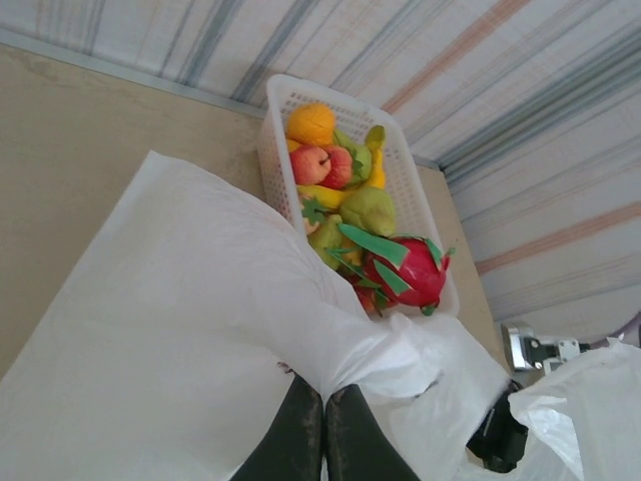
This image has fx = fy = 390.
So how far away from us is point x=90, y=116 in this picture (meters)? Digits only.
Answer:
0.442
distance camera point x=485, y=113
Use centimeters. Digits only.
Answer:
80.4
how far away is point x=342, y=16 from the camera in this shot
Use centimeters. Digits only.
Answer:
52.1
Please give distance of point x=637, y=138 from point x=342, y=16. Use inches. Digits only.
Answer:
22.5
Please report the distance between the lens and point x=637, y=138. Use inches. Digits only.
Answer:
26.9
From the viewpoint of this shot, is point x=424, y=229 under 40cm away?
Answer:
Nope
